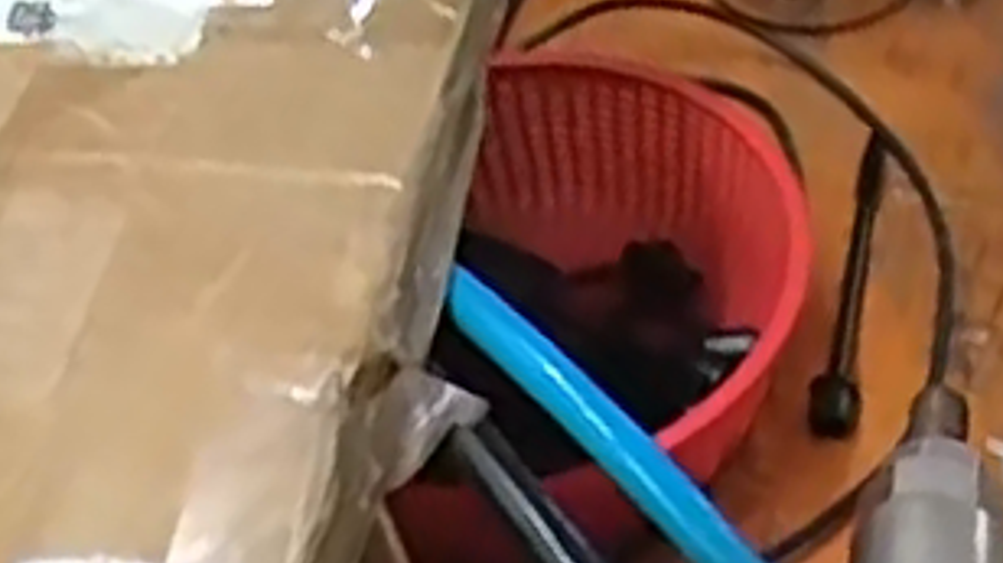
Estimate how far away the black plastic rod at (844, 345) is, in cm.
44.4
